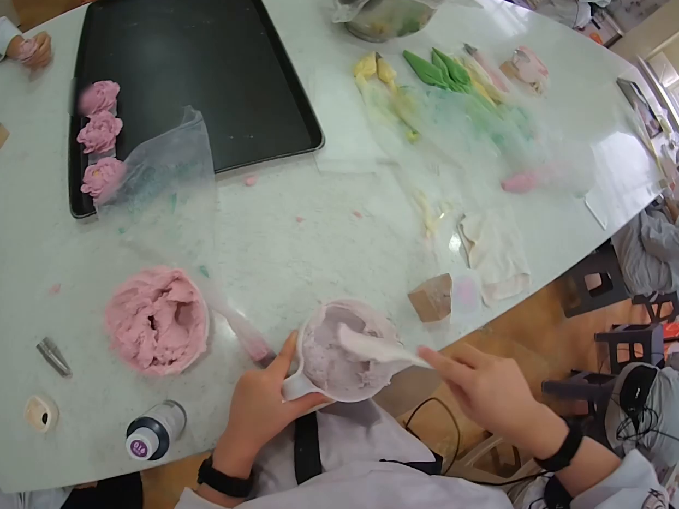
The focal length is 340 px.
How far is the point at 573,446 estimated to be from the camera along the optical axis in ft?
0.781

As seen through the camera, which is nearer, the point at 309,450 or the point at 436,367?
the point at 436,367

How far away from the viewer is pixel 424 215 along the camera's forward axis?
518mm

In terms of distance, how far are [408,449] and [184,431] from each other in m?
0.300

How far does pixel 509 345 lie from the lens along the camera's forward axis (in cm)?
150.7

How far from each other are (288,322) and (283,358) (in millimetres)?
83

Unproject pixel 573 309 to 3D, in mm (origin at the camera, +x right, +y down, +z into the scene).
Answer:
(1380, 305, 1609)

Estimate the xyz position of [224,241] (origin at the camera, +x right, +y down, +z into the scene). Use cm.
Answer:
(-15.2, -1.9, 42.9)

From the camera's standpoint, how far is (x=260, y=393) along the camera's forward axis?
1.047 ft

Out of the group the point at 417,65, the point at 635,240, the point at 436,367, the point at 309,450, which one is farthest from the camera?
the point at 635,240

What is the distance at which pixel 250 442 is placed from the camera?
0.983ft

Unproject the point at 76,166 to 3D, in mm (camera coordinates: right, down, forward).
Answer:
(-390, -137, 376)

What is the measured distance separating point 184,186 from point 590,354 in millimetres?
2371

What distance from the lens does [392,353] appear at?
339 mm

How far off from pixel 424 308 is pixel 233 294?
257mm

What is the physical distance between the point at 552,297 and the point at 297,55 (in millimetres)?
1714

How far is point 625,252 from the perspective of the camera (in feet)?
3.947

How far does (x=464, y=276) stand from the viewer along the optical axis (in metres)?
0.399

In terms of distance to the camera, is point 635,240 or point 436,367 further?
point 635,240

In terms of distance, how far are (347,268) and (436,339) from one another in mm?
174

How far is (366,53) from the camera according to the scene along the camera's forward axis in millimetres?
590

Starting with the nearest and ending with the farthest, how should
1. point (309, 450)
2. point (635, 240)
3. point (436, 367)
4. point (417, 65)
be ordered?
1. point (436, 367)
2. point (309, 450)
3. point (417, 65)
4. point (635, 240)
